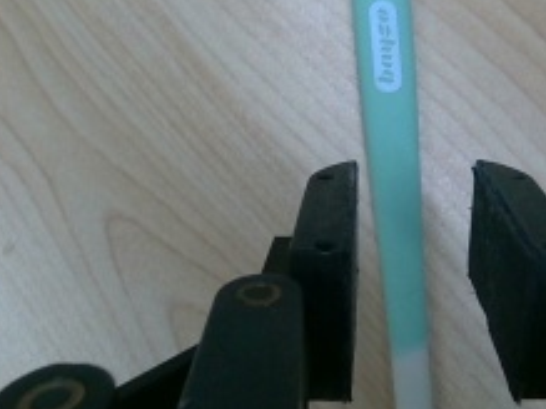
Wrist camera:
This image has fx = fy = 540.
What's the camera's distance to the spot at (163, 63) in centimetres? approx. 15.2cm
What's the camera's distance to the spot at (340, 200) in centimetres? approx. 8.6cm
What's the camera's distance to the spot at (487, 173) in centimetres? approx. 8.9cm
What's the camera's distance to the spot at (115, 101) in centimetres? approx. 15.3cm
What's the camera's distance to the spot at (23, 332) in centimetres? approx. 15.4cm
What's the camera's distance to the spot at (315, 315) in centimetres? approx. 7.6cm
